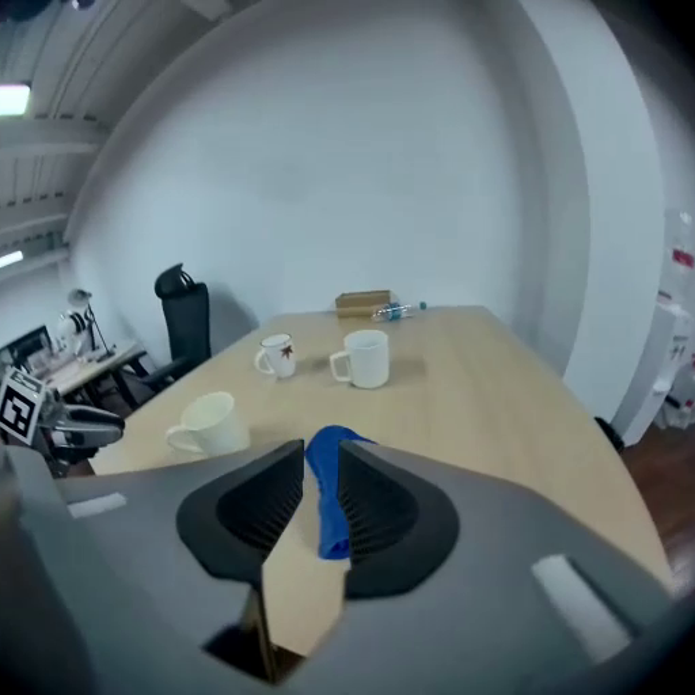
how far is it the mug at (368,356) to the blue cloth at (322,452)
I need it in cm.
That's roughly 18.4 centimetres.
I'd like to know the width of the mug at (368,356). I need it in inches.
4.4 inches or so.
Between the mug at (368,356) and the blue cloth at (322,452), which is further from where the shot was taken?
The mug is the farther one.
